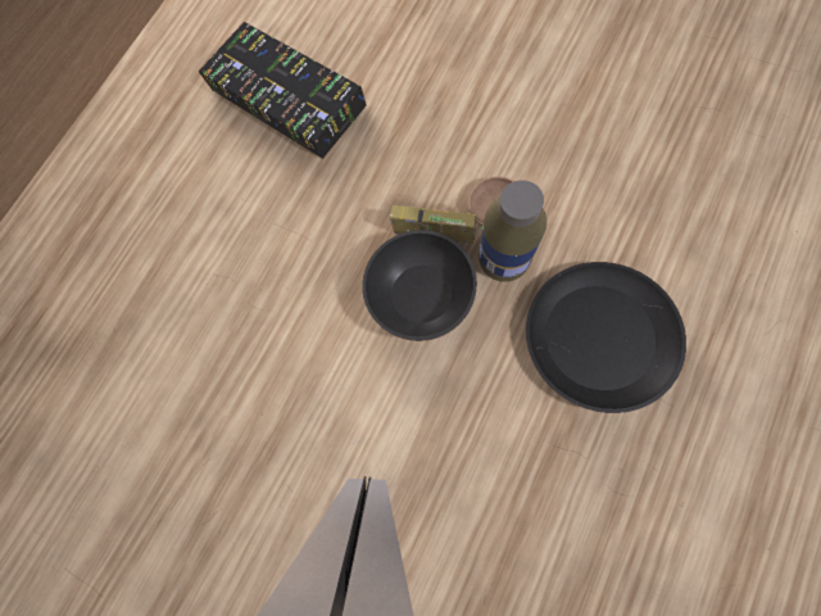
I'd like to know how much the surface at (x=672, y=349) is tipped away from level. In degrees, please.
39°
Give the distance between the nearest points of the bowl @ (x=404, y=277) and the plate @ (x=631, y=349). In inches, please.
2.0 inches
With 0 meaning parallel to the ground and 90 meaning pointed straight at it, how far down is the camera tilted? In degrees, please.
74°
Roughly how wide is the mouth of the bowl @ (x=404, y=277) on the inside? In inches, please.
3.7 inches
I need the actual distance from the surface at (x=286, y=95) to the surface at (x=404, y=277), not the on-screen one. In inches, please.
9.0 inches
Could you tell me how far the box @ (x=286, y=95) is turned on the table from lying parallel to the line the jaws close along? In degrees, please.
35°
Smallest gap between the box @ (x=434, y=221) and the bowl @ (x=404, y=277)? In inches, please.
0.3 inches
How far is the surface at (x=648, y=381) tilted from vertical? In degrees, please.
57°
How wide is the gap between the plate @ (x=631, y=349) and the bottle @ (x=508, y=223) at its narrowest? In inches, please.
0.8 inches
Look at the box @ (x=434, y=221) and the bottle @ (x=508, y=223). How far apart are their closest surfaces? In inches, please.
0.4 inches
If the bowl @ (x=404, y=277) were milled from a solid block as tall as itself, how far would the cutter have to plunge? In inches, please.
1.2 inches
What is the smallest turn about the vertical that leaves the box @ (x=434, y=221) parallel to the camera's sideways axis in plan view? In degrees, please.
10°
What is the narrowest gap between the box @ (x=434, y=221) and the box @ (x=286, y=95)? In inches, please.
4.3 inches
